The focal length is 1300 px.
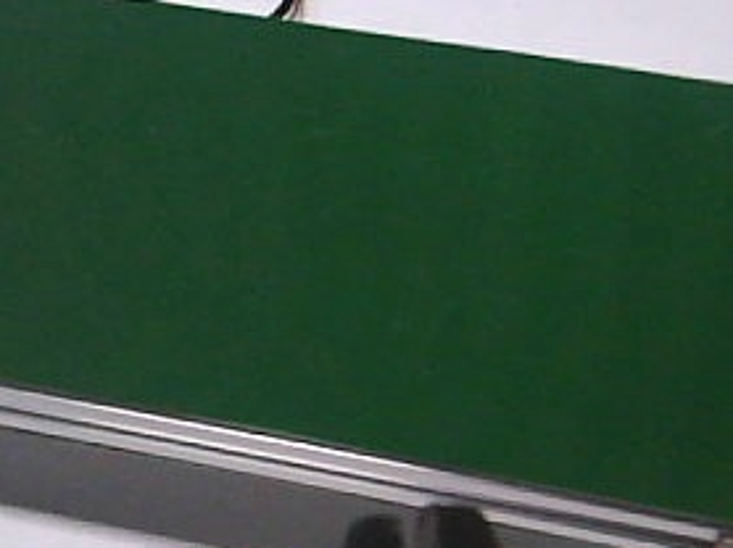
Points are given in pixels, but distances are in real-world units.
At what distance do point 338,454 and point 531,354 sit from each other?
0.184 feet

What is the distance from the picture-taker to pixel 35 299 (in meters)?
0.353

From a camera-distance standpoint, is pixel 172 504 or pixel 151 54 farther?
pixel 151 54

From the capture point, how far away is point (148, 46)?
1.351 feet

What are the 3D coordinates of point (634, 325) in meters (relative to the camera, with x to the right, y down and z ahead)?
(0.070, 0.013, 0.337)

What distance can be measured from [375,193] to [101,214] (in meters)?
0.078

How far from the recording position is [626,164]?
0.371 metres

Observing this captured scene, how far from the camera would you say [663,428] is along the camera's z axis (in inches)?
12.50

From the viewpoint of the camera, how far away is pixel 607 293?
343mm

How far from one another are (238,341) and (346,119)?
8.4cm

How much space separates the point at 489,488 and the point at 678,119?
134 millimetres

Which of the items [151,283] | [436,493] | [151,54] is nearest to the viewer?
[436,493]

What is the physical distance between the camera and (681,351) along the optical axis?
33.1 cm

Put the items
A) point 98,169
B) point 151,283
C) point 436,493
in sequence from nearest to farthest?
point 436,493 < point 151,283 < point 98,169

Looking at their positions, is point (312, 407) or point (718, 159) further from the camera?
point (718, 159)

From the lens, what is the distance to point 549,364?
0.331 meters

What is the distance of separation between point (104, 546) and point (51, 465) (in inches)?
1.38

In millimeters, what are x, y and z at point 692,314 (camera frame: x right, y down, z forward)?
(85, 11, 337)

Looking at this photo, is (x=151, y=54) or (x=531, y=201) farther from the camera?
(x=151, y=54)

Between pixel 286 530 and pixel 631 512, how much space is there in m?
0.102

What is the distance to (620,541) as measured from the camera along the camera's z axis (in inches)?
12.35

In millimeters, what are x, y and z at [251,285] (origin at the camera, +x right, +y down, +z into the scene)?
(-31, 3, 352)

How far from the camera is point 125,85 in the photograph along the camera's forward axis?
402 millimetres
